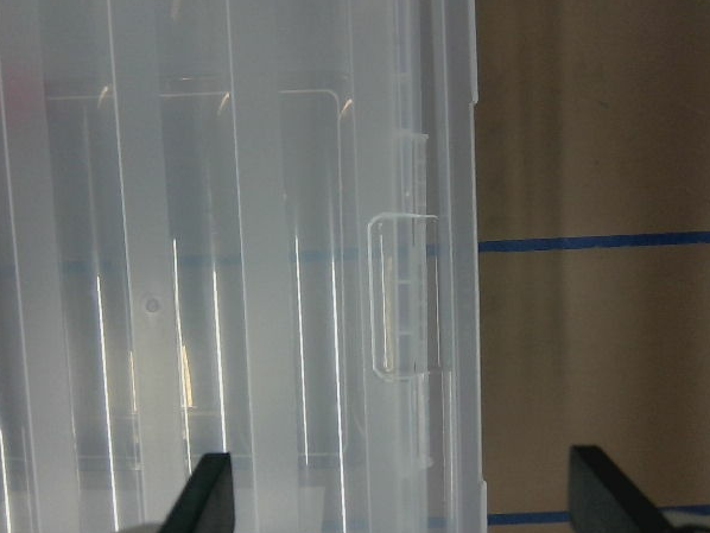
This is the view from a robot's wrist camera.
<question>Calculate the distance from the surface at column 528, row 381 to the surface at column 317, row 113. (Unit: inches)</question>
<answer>It's about 11.3 inches.</answer>
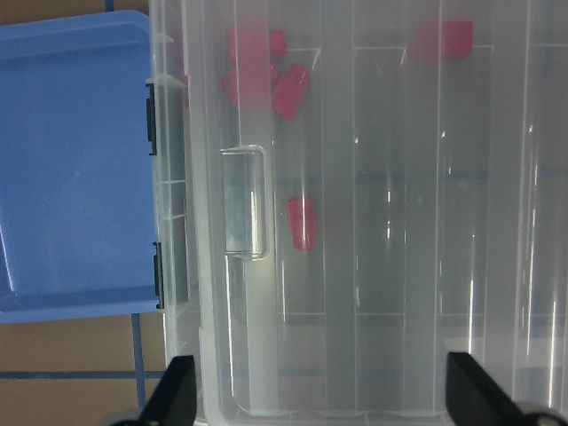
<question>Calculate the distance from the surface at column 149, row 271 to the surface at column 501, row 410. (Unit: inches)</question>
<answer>It's about 17.5 inches.</answer>
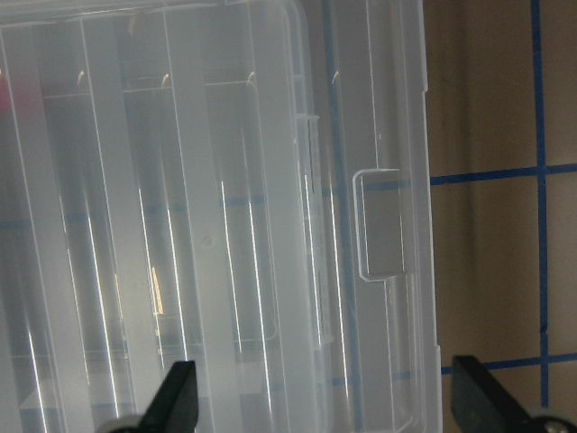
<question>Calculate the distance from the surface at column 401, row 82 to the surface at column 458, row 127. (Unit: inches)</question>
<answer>It's about 3.4 inches.</answer>
